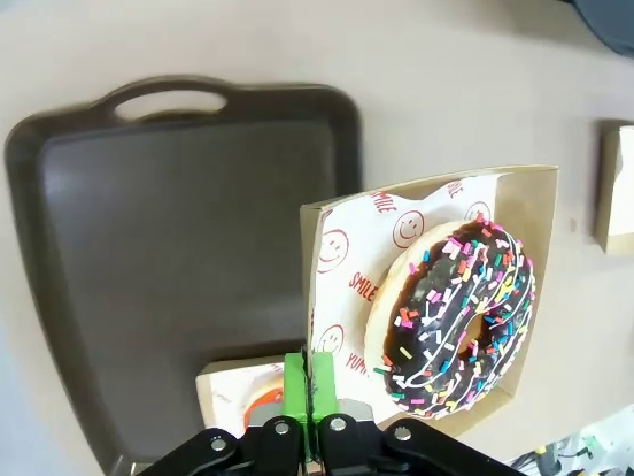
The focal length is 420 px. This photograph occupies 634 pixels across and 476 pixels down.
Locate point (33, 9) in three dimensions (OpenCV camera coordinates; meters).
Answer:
(-0.237, -0.192, 0.253)

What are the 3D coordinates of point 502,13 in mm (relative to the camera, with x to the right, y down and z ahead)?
(172, -210, 323)

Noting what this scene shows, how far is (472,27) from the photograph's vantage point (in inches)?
12.75

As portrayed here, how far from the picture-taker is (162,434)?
382 millimetres

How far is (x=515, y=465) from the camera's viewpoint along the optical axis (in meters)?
0.73

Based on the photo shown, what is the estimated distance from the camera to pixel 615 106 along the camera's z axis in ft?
1.22

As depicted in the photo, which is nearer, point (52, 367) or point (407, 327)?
point (407, 327)

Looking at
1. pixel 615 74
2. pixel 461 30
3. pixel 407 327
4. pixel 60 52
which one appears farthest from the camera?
pixel 615 74

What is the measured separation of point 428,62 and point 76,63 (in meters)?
0.29

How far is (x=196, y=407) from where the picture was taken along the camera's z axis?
378 mm

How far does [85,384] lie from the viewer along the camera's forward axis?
349 mm

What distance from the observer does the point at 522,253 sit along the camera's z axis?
0.571 feet

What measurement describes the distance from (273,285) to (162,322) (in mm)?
106

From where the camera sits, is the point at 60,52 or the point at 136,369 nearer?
the point at 60,52

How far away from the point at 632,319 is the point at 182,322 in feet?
1.96

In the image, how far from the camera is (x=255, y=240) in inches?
13.47

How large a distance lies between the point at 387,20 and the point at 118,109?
22.8 cm

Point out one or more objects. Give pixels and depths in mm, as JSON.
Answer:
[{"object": "empty paper-lined box", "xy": [633, 187], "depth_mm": 407}, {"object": "dark purple-white sprinkled donut", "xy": [458, 317], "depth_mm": 160}, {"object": "cardboard box", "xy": [525, 209], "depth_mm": 188}]
